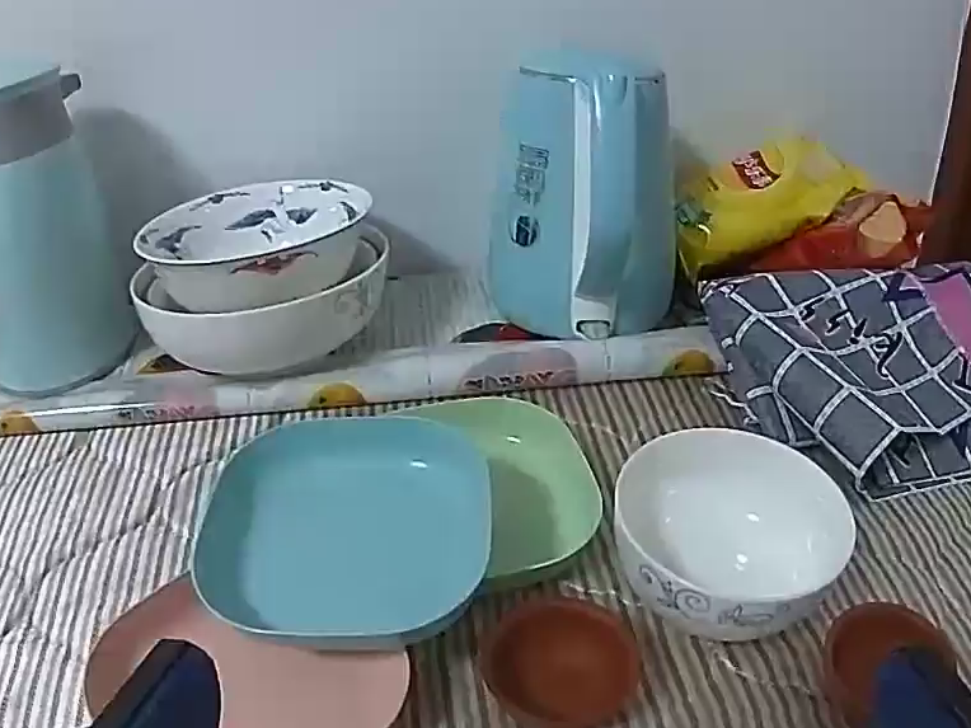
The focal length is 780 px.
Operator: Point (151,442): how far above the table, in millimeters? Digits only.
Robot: 0
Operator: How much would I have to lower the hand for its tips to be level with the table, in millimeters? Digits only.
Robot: 213
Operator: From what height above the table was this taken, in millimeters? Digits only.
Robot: 322
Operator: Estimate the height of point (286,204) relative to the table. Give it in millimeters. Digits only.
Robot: 82
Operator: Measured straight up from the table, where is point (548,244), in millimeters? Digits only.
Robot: 84
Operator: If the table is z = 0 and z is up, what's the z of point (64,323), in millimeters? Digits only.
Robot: 56
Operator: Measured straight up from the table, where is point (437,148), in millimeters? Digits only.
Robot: 111
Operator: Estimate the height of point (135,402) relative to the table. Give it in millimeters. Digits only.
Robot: 19
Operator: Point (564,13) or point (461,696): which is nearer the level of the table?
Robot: point (461,696)
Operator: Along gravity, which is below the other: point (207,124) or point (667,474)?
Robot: point (667,474)
